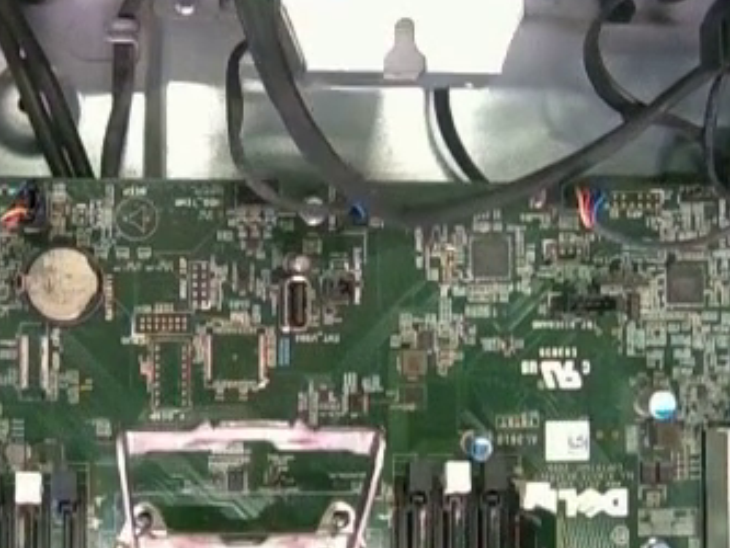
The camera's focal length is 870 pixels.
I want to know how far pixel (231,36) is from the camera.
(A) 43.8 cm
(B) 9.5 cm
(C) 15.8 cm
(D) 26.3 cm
D

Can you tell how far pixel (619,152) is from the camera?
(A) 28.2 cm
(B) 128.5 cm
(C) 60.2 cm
A

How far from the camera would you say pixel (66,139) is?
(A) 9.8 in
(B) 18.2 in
A

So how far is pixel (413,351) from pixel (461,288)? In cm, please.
2.4 cm.

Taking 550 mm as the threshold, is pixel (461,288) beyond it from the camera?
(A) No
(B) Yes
A

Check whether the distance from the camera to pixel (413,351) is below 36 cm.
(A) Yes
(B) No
A

